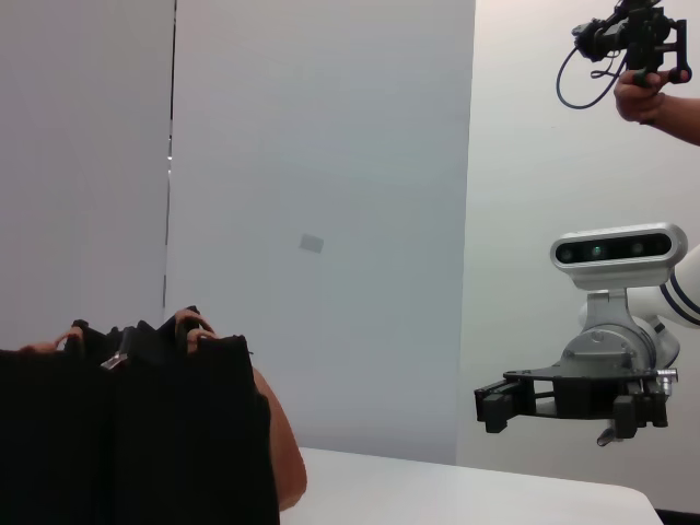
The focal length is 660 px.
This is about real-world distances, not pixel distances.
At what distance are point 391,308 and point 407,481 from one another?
0.217 meters

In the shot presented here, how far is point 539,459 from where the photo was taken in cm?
206.3

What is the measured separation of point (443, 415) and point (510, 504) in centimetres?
18.7

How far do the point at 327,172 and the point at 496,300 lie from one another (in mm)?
1438

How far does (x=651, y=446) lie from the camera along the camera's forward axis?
202.8cm

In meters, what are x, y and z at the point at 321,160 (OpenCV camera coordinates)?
(-0.028, -0.135, 0.852)

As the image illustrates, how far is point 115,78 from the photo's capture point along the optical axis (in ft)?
2.496

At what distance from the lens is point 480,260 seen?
2.218 meters

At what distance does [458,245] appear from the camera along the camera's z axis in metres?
0.839

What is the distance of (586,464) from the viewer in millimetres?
2047

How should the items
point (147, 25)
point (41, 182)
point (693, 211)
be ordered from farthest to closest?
point (693, 211) > point (147, 25) > point (41, 182)

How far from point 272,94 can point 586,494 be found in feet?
1.945

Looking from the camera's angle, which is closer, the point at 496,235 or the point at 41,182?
the point at 41,182

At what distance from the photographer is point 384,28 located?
33.80 inches

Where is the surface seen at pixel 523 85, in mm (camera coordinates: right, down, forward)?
(613, -612, 2278)

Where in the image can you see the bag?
[132, 439]

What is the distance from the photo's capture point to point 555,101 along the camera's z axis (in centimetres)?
221.9

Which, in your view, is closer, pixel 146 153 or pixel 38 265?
pixel 38 265
